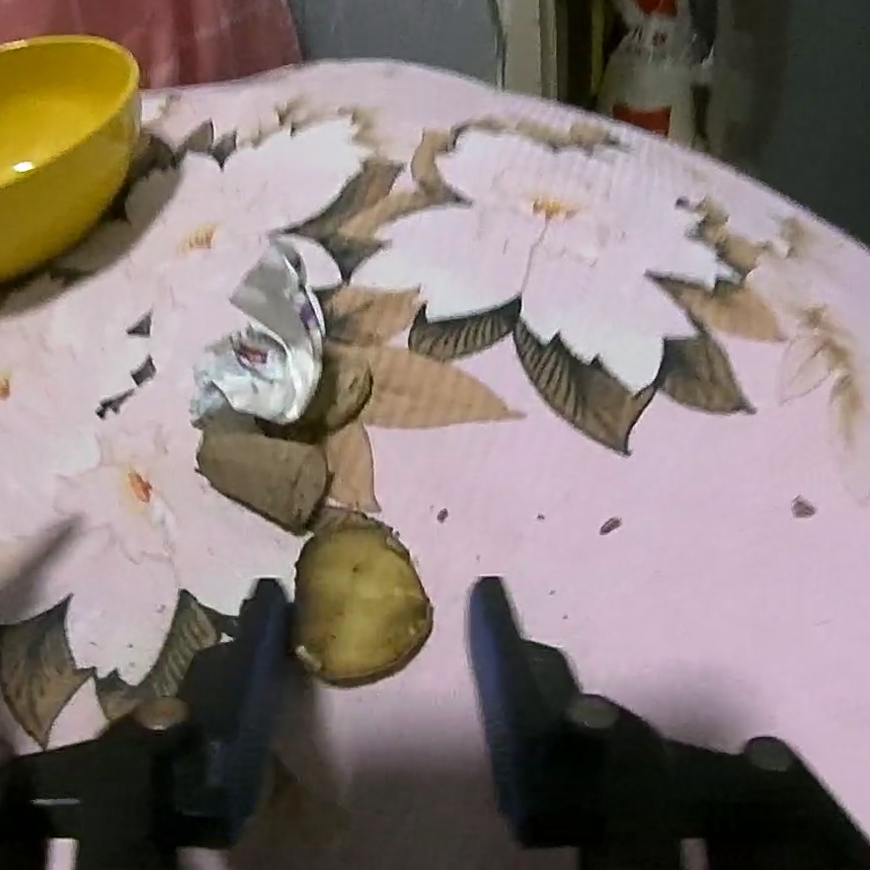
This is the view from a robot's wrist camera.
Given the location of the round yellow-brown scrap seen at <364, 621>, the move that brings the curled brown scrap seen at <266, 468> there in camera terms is 0.023 m right, 0.030 m down and 0.020 m back.
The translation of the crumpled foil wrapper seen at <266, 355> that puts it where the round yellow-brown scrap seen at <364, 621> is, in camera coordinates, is 0.026 m right, 0.058 m down and 0.034 m back.
